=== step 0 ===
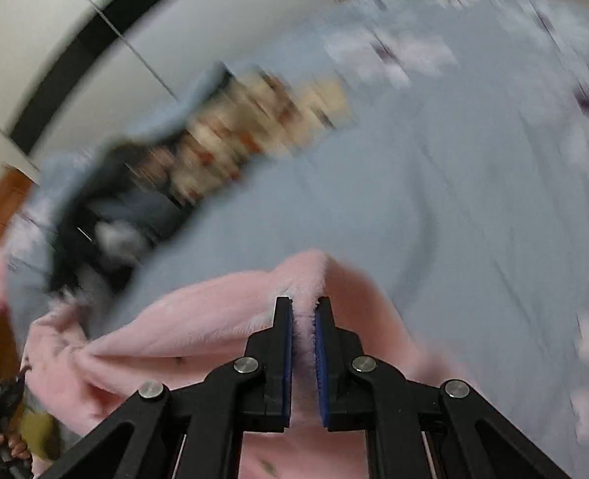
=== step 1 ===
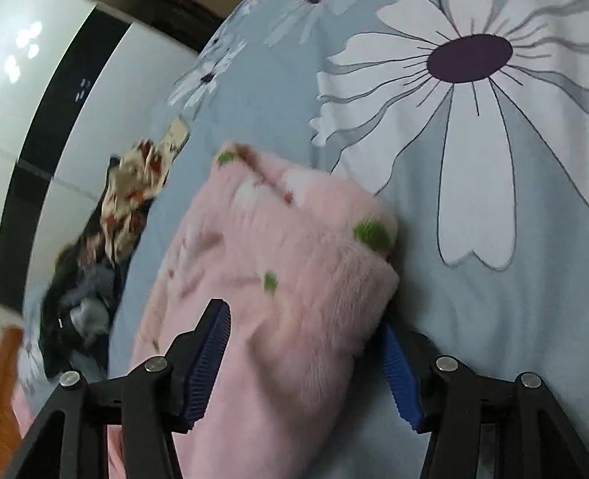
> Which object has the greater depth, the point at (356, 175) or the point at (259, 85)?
The point at (259, 85)
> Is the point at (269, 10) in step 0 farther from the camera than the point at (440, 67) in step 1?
Yes
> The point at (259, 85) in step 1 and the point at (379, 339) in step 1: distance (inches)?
11.5 in
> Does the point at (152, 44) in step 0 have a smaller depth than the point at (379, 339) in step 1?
No
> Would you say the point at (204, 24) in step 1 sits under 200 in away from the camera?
Yes
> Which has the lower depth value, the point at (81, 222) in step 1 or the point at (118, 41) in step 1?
The point at (118, 41) in step 1
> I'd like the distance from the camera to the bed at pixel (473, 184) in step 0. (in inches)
9.6 in
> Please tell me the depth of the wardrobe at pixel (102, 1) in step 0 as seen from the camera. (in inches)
38.8 in
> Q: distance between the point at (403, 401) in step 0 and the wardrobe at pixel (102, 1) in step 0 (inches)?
75.3 in
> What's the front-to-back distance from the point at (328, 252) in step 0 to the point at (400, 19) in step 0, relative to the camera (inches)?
9.0 in
